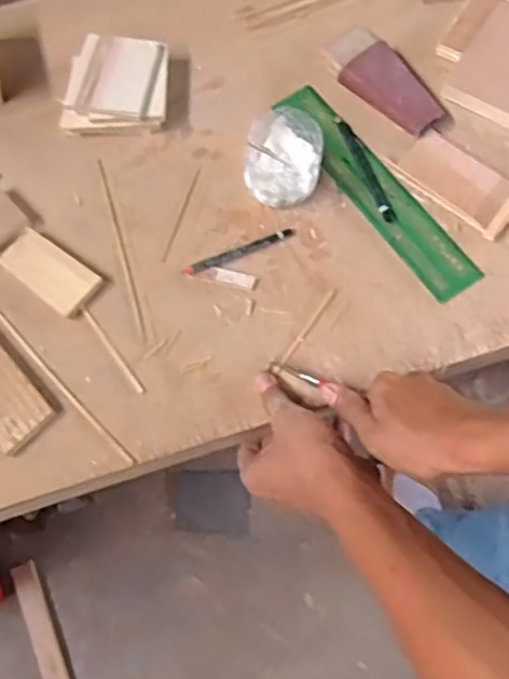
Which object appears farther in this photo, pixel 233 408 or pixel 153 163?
pixel 153 163

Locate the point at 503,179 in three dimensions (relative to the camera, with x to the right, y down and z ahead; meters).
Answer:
(0.221, -0.143, 0.614)

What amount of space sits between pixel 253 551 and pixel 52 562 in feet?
1.219

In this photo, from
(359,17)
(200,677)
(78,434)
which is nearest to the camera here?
(78,434)

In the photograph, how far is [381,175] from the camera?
0.623 metres

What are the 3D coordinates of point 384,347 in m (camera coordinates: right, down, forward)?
(0.108, 0.006, 0.576)

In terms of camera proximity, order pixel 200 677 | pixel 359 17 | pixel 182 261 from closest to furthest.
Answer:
1. pixel 182 261
2. pixel 359 17
3. pixel 200 677

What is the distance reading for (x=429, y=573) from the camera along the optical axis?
0.387 m

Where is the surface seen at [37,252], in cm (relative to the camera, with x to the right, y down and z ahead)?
(-19.5, -7.8, 59.2)

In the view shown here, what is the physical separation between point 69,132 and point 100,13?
0.149 m

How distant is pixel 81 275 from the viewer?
23.10 inches

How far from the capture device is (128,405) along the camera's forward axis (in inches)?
21.90

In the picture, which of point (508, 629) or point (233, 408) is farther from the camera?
point (233, 408)

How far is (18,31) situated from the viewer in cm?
69.2

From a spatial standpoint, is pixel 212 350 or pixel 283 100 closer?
pixel 212 350

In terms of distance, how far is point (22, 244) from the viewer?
59.5cm

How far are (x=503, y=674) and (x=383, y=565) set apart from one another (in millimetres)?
91

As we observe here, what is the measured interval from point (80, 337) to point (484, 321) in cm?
34.4

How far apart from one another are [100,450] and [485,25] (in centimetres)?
53.1

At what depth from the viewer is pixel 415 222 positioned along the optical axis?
0.609 m

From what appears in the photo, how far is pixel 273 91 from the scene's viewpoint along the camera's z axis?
0.663 metres

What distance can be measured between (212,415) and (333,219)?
8.23 inches

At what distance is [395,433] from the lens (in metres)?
0.477
